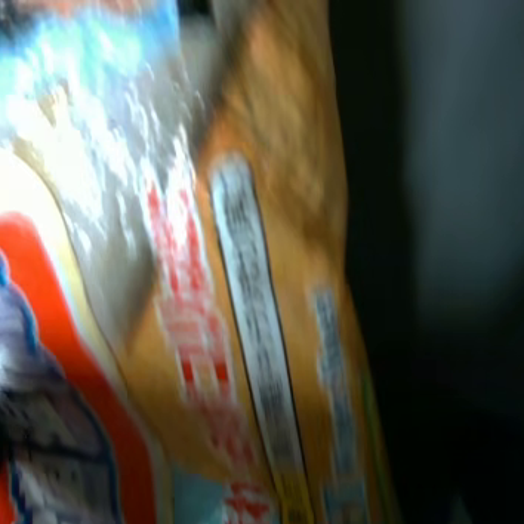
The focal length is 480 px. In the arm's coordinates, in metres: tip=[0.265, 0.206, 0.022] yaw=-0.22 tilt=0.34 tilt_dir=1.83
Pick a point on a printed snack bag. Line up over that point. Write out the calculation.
Printed snack bag: at (49, 193)
Where the gripper would land: (220, 436)
Offset right in the picture: about -0.022 m
Offset up in the picture: about 0.047 m
Picture right, in the arm's axes = (cos(yaw), sin(yaw)) = (cos(-0.22), sin(-0.22)) = (0.976, -0.218)
Picture up, in the arm's axes = (-sin(yaw), cos(yaw)) = (0.218, 0.976)
Move = offset right * picture right + offset up * picture up = -0.022 * (0.976, -0.218) + 0.047 * (0.218, 0.976) = (-0.011, 0.051) m
New position = tip + move = (0.265, 0.206) + (-0.011, 0.051) = (0.254, 0.257) m
Distance to move = sqrt((-0.011)^2 + 0.051^2) = 0.052 m
Lined up before moving (within 0.02 m)? 0.052 >= 0.02, so no
